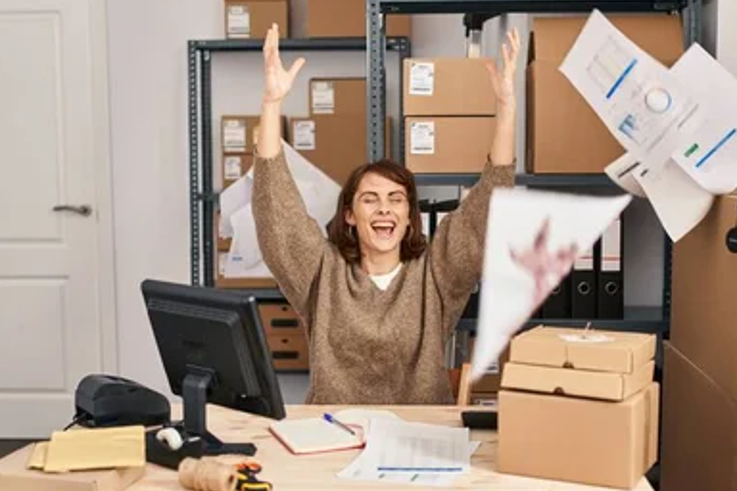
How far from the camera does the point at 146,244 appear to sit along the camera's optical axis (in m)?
4.56

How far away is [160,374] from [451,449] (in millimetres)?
2947

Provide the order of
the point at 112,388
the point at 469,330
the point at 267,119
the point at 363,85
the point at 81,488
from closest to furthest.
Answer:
the point at 81,488 < the point at 112,388 < the point at 267,119 < the point at 469,330 < the point at 363,85

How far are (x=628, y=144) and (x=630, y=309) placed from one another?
1024 millimetres

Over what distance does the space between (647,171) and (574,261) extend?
2.31 ft

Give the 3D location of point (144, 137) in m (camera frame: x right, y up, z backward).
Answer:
(-0.99, 0.48, -4.52)

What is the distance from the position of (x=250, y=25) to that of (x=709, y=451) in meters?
2.68

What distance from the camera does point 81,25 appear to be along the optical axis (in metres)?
4.48

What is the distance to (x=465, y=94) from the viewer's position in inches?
110

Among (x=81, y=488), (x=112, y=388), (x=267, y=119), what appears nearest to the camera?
(x=81, y=488)

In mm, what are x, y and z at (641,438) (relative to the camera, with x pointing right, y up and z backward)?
(442, -312, -1653)

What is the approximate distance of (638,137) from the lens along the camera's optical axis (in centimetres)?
216

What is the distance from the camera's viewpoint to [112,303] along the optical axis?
4587mm

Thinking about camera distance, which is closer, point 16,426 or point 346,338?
point 346,338

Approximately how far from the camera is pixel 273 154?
244 cm

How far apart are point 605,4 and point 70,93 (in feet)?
8.44

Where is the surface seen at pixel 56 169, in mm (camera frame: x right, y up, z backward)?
(-1393, 339, -4574)

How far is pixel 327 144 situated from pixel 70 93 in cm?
127

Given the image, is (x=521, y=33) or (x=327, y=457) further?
(x=521, y=33)

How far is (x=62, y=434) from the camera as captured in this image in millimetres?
1709

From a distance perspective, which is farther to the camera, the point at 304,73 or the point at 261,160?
the point at 304,73

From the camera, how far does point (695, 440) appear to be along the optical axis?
2294 millimetres

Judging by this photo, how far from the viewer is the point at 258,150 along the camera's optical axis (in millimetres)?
2453
